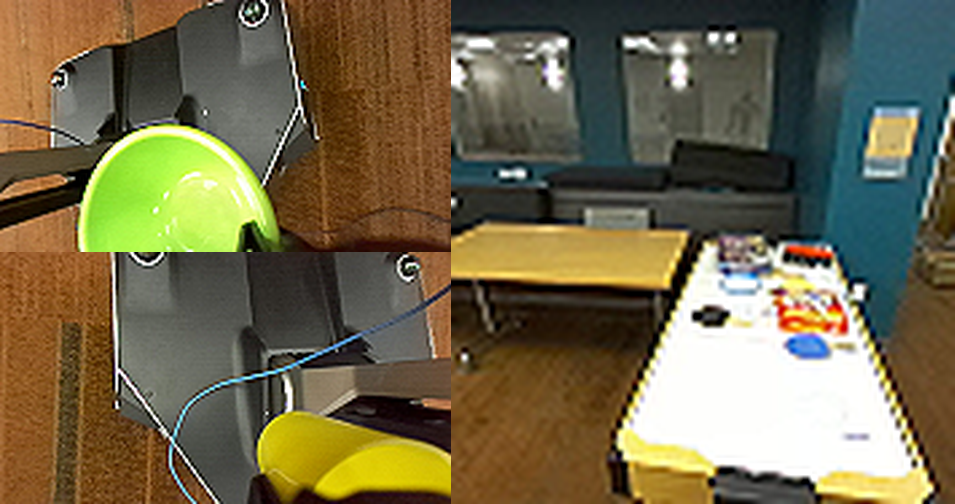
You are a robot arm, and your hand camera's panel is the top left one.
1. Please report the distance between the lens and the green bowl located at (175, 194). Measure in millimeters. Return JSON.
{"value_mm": 165}
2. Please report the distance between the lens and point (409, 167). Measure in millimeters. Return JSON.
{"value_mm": 627}
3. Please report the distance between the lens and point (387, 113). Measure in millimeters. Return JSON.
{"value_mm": 639}
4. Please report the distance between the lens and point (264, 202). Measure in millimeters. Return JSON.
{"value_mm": 153}
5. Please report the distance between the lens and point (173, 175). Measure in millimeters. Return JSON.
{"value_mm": 170}
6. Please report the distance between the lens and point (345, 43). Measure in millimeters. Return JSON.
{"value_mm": 664}
